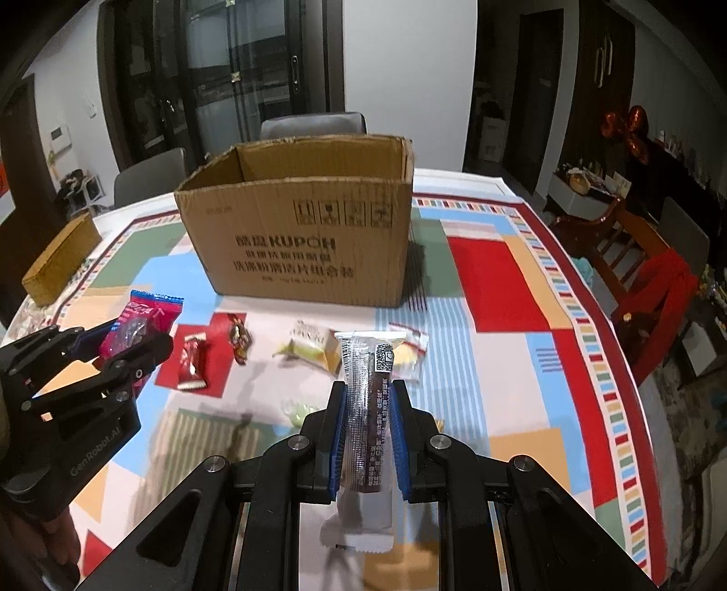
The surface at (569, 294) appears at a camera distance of 32.7 cm.
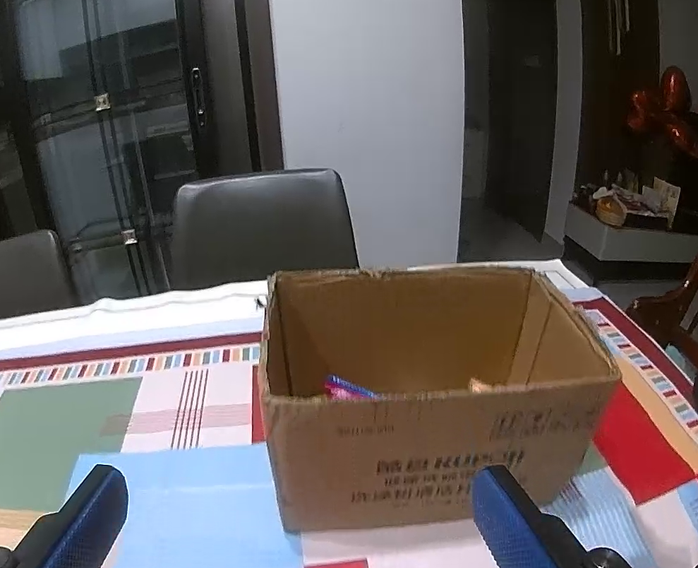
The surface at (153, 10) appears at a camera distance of 111.1 cm.
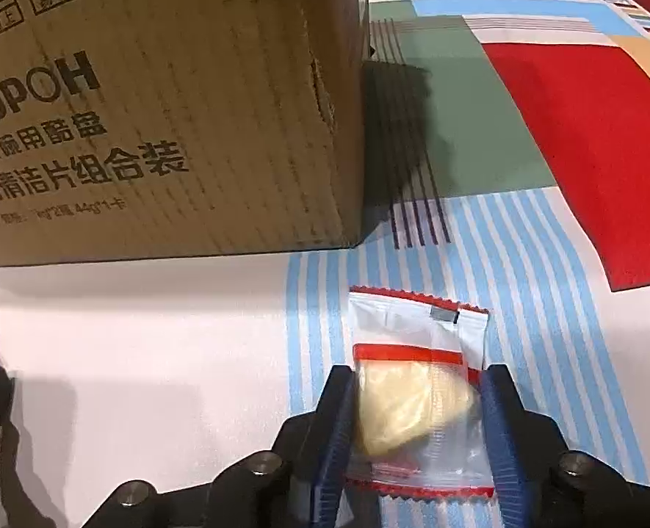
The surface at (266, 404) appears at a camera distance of 13.2 cm.
